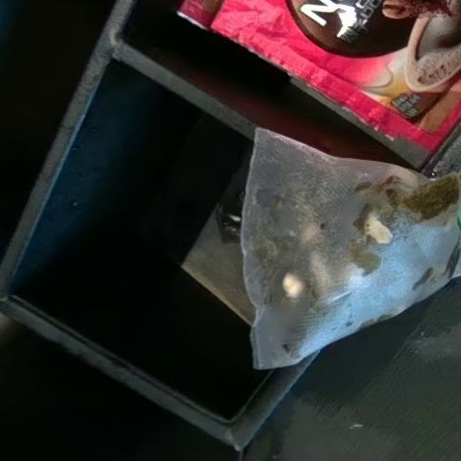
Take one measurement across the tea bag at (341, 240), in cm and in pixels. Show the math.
Physical size ≈ 4.6 cm
Endpoints: (241, 252), (459, 226)
Size in the image = √((459 - 241)² + (252 - 226)²) = 220 px
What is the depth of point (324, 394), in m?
0.241
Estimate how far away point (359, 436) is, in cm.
24.1
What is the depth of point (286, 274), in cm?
13.6
